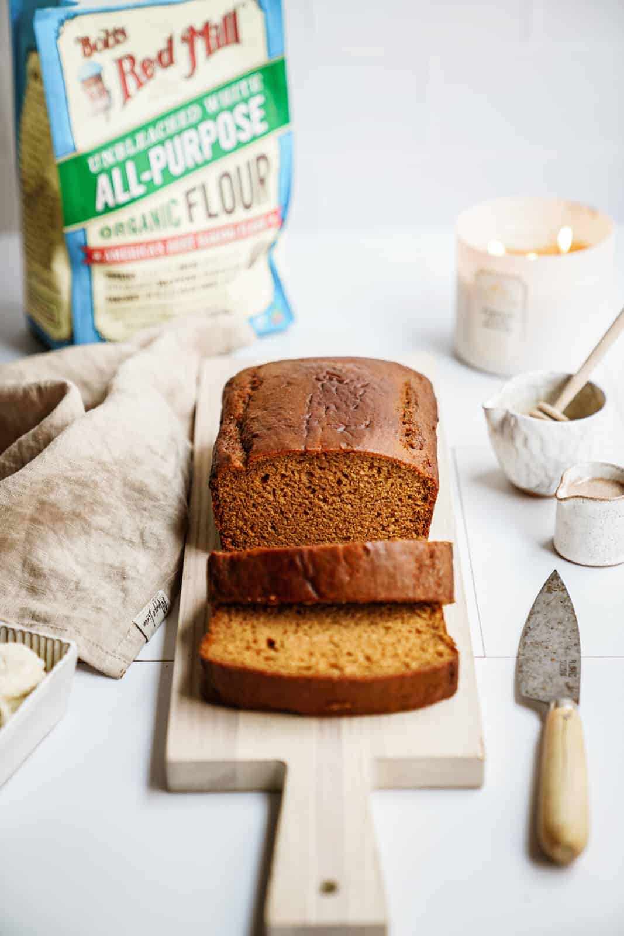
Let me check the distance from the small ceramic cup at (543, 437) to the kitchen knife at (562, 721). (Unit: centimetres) About 18.4 centimetres
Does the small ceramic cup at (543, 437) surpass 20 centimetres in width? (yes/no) No
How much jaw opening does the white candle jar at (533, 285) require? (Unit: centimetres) About 9.8 centimetres
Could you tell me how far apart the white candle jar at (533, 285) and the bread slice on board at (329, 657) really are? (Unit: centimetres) About 31.7 centimetres
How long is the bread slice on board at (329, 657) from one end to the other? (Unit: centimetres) About 11.5 centimetres
